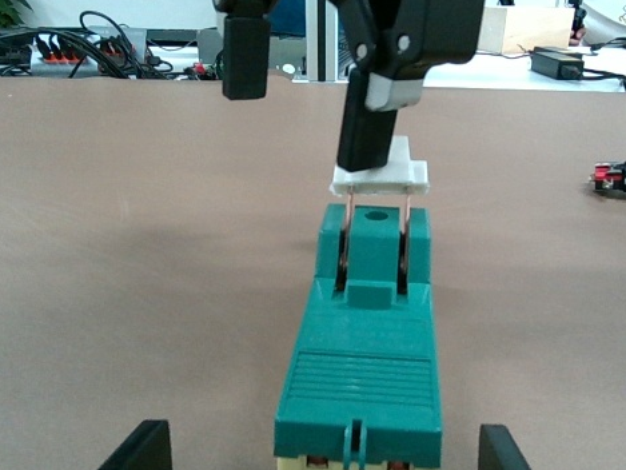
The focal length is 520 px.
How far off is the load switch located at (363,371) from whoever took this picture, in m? 0.144 m
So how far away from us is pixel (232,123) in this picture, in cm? 52.5 cm
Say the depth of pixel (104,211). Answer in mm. 329 mm
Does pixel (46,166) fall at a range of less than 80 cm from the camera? yes
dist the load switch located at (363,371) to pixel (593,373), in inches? 3.9 in
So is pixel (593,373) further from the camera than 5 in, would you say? yes
